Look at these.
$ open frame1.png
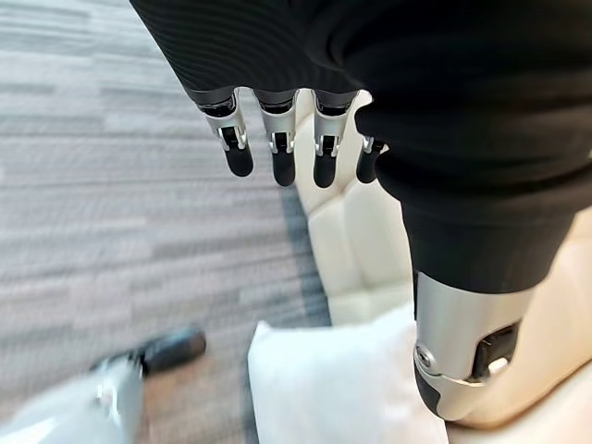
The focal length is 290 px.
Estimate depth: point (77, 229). 550 millimetres.
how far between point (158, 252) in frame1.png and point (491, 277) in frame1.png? 633 millimetres.
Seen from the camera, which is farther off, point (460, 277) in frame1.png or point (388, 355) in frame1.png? Point (388, 355) in frame1.png.
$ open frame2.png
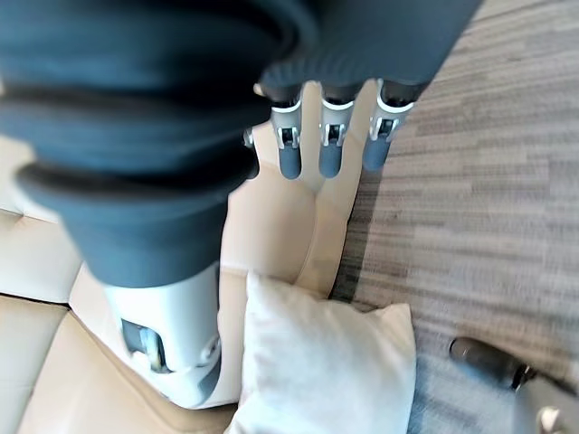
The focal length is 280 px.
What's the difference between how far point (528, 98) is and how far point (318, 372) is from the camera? 218 millimetres.
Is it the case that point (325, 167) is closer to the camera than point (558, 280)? Yes.
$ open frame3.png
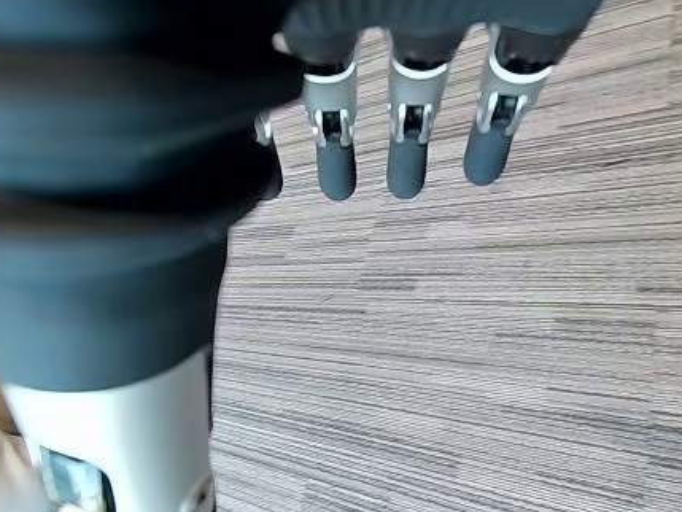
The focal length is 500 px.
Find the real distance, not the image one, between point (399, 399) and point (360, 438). 82 millimetres.
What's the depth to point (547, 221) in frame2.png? 530 millimetres.
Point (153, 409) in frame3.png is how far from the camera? 70 millimetres.
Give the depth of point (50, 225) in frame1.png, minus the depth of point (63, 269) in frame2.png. -242 millimetres.
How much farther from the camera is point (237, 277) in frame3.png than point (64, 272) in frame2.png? 219 millimetres.
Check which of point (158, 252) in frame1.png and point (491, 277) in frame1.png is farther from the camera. Point (158, 252) in frame1.png.
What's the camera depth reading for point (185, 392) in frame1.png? 545 millimetres.
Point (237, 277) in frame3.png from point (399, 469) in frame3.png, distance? 504 millimetres.
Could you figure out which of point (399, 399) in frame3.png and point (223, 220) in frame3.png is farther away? Point (399, 399) in frame3.png.
